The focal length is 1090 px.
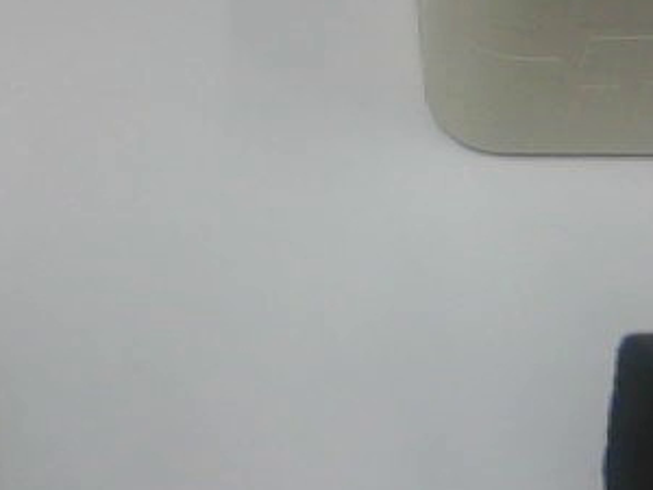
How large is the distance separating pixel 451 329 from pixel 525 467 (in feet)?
0.18

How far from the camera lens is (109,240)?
1.419ft

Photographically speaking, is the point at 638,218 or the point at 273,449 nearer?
the point at 273,449

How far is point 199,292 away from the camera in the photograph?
42.1 cm

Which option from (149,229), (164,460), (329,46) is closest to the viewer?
(164,460)

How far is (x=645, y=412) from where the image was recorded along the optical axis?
113 mm

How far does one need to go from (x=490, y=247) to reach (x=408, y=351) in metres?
0.06

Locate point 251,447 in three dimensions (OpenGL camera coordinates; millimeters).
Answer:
(-26, -70, -388)

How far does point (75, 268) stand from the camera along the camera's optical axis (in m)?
0.42

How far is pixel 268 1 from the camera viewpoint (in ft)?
1.68

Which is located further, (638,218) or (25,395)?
(638,218)

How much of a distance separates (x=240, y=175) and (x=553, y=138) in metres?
0.13

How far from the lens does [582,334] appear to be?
417mm

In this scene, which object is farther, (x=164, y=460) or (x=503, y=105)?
(x=503, y=105)

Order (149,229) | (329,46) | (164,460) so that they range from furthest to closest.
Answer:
(329,46) → (149,229) → (164,460)

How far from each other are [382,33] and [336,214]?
0.11 meters

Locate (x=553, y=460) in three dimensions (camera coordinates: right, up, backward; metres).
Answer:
(0.078, -0.073, -0.390)

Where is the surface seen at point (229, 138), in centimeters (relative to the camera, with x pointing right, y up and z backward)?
(-4.2, 4.6, -46.4)

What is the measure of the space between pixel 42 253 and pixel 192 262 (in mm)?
59

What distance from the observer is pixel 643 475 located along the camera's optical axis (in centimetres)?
11.5

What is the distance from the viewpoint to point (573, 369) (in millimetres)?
409

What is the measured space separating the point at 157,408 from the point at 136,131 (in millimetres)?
129

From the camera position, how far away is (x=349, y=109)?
18.72 inches
